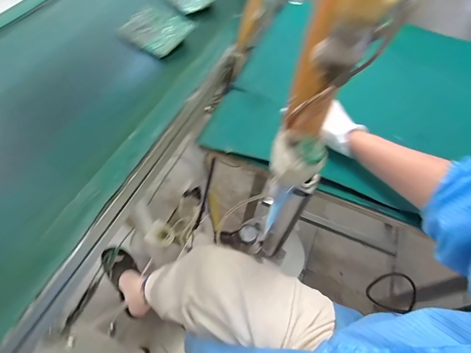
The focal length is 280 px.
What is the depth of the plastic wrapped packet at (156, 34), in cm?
57.0
